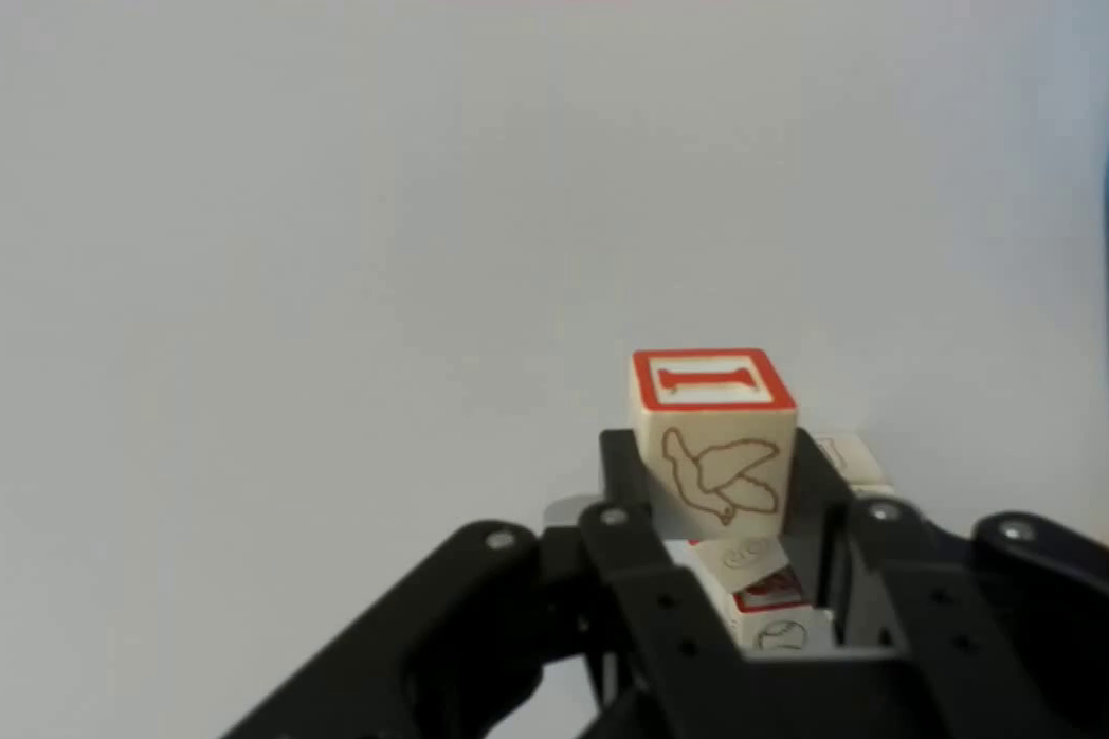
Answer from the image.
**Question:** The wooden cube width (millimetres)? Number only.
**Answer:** 29

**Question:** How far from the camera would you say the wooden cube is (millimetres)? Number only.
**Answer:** 149

